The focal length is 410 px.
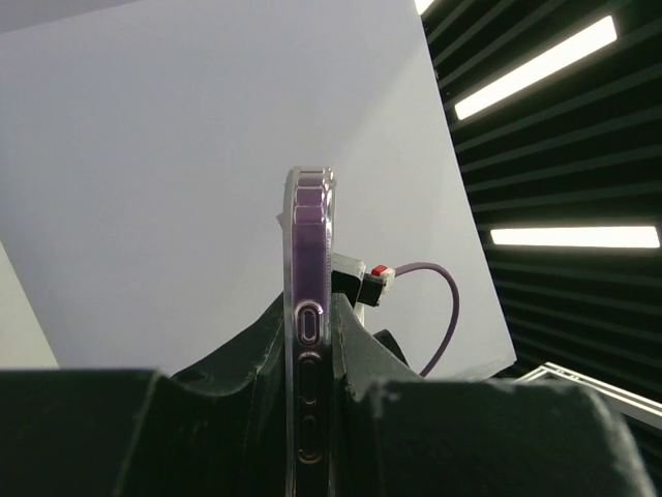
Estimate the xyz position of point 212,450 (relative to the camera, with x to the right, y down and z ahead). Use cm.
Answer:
(-1.5, 2.6, 5.3)

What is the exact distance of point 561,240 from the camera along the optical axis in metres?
2.483

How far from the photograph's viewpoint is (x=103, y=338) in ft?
2.499

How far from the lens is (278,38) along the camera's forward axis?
840 mm

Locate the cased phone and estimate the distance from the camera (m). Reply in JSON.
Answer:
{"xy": [309, 342], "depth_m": 0.093}

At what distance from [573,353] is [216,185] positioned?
9.654 feet

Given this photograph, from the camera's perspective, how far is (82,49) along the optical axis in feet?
2.426

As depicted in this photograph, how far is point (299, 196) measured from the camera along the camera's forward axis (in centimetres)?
9.6

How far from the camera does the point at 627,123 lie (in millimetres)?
1883

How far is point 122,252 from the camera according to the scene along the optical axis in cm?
76.8

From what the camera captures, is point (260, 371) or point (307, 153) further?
point (307, 153)

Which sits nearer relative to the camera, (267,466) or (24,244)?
(267,466)

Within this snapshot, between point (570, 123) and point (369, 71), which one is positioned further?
point (570, 123)

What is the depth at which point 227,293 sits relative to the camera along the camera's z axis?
2.719 feet

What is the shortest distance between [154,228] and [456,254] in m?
0.683

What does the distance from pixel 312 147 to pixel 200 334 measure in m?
0.454

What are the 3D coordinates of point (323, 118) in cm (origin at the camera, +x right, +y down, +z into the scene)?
(-1.2, -29.0, 87.7)

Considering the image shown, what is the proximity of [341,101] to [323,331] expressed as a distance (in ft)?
2.842
